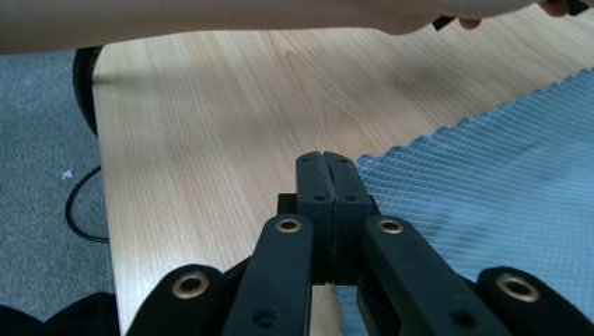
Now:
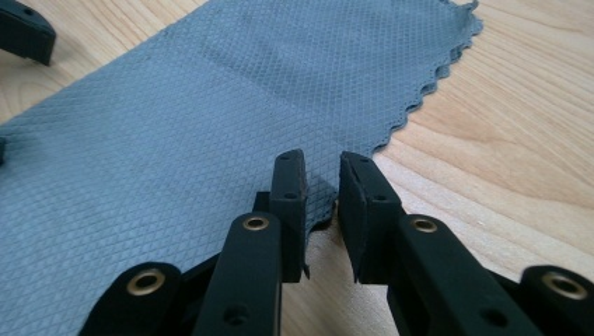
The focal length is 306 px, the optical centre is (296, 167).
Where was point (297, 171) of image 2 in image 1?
on the gripper
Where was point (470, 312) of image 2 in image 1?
on the gripper
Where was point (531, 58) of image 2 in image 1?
out of view
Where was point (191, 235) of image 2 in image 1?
out of view
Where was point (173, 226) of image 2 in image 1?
out of view
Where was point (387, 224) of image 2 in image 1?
on the gripper
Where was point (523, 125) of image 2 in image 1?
out of view
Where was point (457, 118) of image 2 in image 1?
out of view
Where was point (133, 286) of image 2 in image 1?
on the gripper
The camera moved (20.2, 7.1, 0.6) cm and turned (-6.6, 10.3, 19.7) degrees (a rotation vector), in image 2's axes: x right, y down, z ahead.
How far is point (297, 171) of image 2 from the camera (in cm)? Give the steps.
Same point in image 1: it moves with the camera, so can't triangulate
Depth: about 8.5 cm
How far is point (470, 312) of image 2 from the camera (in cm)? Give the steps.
Same point in image 1: it moves with the camera, so can't triangulate
Depth: about 4.6 cm
